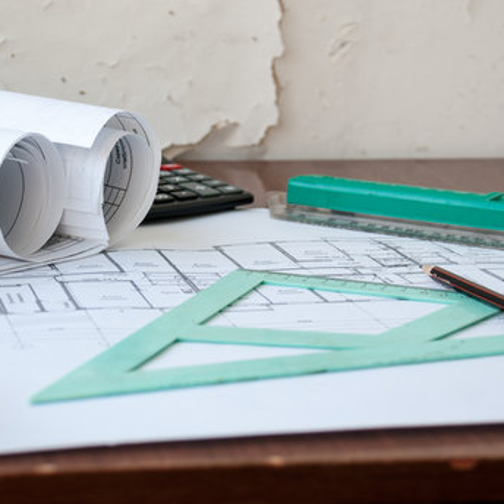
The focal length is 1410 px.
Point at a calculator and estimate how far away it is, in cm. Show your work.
Position in the image: (192, 194)
Edges: (157, 192), (254, 197)
Size in the image = sqrt((254 - 157)^2 + (197 - 192)^2) = 97 px
Physical size ≈ 8.5 cm
Distance = focal length * physical size / size in the image = 1410 * 8.5 / 97 = 123.6 cm
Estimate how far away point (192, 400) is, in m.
0.86
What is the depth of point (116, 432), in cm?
82.5
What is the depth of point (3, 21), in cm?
135.0
